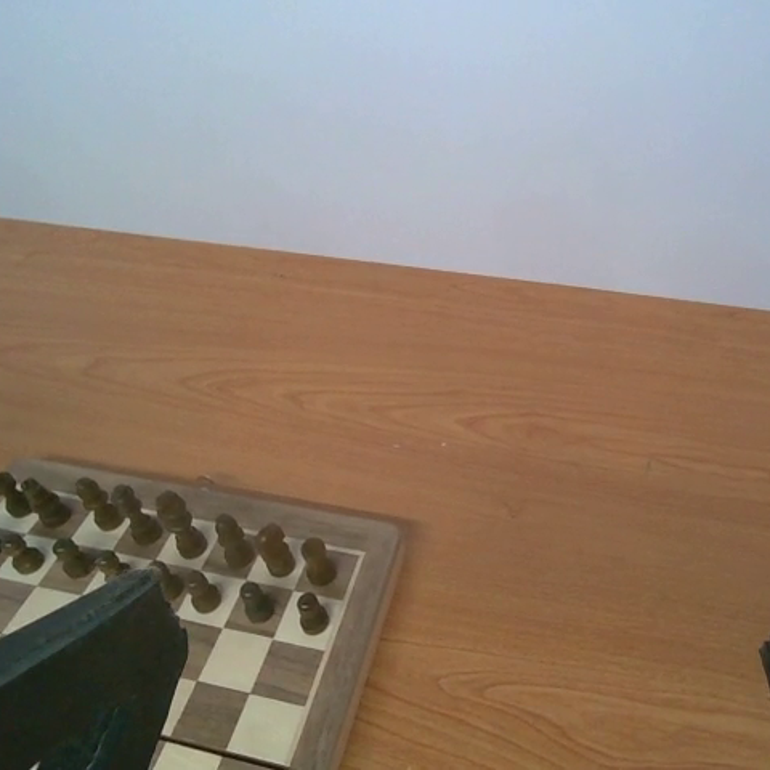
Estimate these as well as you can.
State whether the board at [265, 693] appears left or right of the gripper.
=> left
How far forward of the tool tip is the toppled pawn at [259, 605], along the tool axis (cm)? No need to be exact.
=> 19
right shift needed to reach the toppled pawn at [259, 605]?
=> No.
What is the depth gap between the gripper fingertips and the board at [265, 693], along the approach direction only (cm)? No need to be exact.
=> 15
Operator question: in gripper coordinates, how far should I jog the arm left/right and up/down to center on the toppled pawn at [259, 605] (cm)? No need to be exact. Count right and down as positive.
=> [-12, 19]
